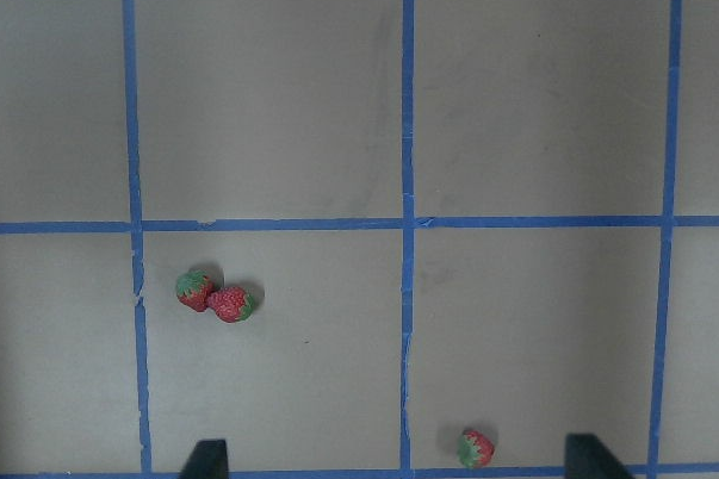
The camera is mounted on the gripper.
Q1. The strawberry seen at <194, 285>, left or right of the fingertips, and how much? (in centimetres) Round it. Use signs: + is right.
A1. -15

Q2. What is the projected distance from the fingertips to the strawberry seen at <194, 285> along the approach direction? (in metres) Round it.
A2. 0.31

